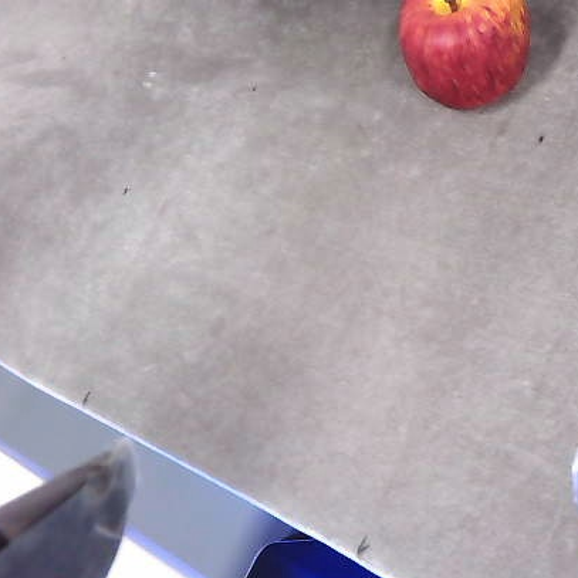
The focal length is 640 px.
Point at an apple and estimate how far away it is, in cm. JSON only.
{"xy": [463, 48], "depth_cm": 34.0}
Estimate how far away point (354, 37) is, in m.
0.447
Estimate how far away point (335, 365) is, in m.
0.370
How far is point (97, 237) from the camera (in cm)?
47.4
